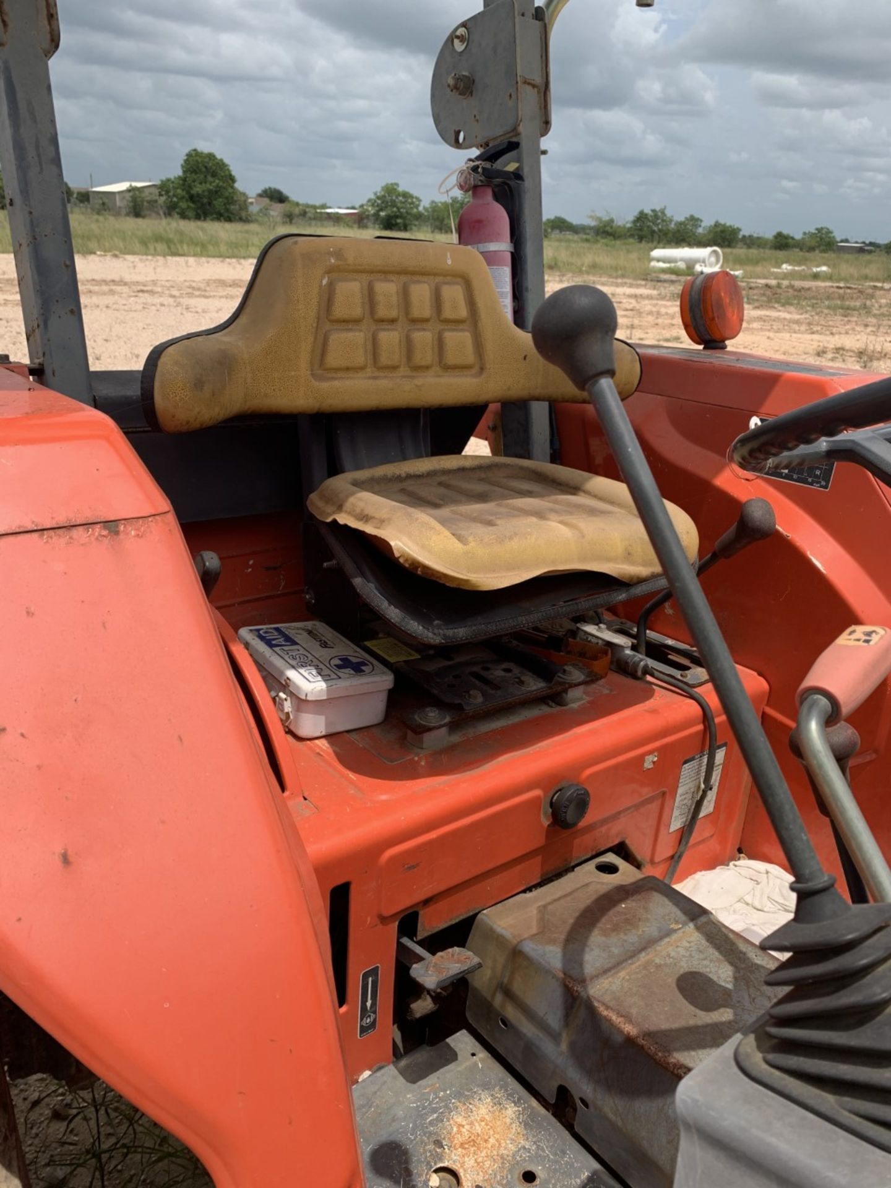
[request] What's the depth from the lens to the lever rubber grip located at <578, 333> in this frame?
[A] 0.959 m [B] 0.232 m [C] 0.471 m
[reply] A
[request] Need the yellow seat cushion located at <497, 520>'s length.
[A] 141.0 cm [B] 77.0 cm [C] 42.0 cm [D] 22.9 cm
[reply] C
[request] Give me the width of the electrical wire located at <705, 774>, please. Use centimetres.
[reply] 0.8 cm
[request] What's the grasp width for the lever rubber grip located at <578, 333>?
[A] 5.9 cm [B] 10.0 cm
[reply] A
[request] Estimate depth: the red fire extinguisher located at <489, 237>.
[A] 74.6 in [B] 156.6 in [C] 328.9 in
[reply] A
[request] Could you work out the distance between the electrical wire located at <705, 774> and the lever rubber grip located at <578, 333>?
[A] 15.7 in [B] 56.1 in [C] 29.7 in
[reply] C
